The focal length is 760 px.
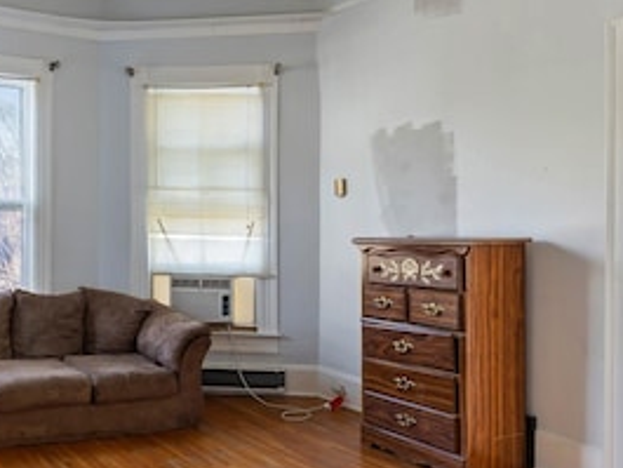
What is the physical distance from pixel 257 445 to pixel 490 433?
4.19 feet

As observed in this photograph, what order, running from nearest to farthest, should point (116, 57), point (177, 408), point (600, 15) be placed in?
point (600, 15), point (177, 408), point (116, 57)

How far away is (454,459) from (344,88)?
267 cm

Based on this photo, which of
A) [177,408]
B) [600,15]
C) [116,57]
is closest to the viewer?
[600,15]

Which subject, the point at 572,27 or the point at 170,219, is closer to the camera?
the point at 572,27

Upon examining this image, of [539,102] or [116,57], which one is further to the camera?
[116,57]

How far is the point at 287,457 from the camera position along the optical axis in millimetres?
4184

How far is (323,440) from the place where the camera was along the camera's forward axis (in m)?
4.53

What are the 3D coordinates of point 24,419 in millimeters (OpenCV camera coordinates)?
(-1654, 1074, 4158)

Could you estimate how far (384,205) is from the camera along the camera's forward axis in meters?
5.11

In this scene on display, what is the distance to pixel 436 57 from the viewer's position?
4721mm

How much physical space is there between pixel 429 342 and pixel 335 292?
155 cm

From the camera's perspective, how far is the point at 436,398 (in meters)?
4.01

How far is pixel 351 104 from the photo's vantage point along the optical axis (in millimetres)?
5365

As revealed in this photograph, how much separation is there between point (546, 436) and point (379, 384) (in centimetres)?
87

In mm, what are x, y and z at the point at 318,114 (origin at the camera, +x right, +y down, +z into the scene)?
(27, -883, 5668)

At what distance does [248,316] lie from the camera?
5661mm

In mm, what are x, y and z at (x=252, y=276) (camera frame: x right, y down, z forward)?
(-457, 317, 5644)

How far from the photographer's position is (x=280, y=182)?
566 cm

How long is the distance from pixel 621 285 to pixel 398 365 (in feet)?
3.79

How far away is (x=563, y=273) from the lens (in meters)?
4.04

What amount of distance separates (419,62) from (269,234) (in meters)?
1.65
